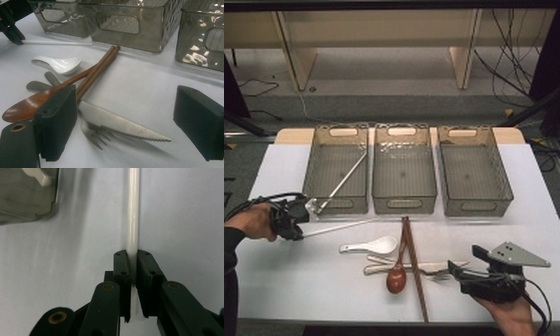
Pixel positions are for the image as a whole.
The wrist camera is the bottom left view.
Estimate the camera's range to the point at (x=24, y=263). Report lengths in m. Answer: 0.121 m
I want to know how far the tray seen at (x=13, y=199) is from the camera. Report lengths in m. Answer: 0.068 m
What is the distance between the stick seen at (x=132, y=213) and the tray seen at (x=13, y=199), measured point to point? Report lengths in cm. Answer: 6.5 cm
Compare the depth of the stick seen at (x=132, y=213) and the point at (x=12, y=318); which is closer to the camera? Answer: the stick seen at (x=132, y=213)
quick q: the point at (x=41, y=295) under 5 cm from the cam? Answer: no
